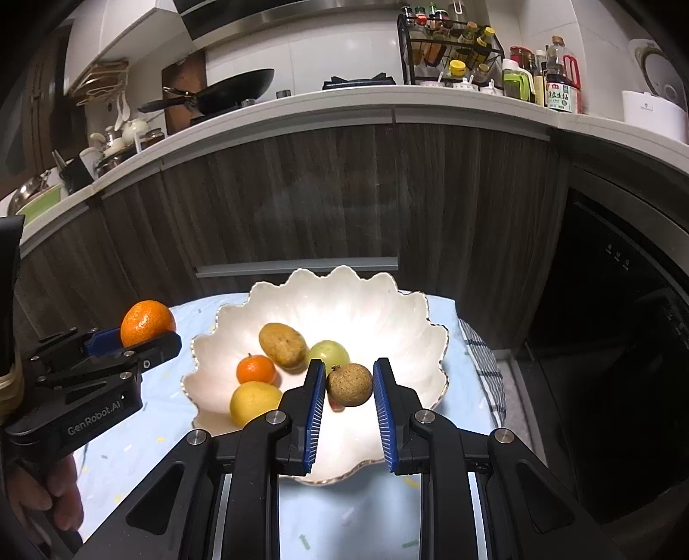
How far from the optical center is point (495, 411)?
232 millimetres

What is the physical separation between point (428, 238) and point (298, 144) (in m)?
0.349

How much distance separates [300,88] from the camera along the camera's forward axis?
2.627ft

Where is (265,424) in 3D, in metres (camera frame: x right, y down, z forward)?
(-0.026, 0.040, 0.074)

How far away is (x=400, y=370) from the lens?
0.285 metres

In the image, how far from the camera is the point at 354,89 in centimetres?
37.6

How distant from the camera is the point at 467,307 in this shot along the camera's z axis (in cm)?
67.6

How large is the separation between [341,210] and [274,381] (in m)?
0.401

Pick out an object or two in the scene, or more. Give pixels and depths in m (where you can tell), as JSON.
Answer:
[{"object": "yellow fruit", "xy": [254, 401], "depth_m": 0.222}, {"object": "brown oval fruit", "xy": [283, 343], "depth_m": 0.304}, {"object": "small brown round fruit", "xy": [350, 384], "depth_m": 0.113}, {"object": "small orange fruit", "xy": [255, 368], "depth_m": 0.268}, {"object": "bowl", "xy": [388, 302], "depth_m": 0.333}, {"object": "black oven", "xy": [625, 345]}]

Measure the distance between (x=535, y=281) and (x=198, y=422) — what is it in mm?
765

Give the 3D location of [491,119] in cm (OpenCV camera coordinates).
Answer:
(28.5, -35.3, 38.7)

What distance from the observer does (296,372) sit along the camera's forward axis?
305mm

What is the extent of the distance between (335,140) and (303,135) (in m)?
0.067

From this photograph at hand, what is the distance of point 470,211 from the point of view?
0.518 meters

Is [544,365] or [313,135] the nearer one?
[313,135]

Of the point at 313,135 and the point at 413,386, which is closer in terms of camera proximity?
the point at 413,386

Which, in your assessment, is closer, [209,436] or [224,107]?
[209,436]

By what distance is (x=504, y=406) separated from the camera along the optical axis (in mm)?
245
